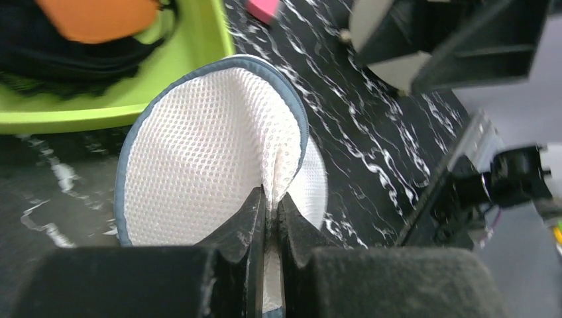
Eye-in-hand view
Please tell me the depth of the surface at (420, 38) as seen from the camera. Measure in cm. It's 29 cm away.
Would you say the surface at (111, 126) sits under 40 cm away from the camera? yes
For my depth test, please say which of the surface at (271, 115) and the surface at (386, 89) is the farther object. The surface at (386, 89) is more distant.
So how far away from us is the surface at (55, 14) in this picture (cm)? It's 27 cm away.
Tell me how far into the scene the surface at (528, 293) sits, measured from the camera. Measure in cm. 57 cm or so.
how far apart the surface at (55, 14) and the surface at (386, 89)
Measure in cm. About 51 cm apart.
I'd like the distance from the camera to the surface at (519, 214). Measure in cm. It's roughly 64 cm from the lens.
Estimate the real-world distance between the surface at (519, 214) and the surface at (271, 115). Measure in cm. Straight line: 76 cm.
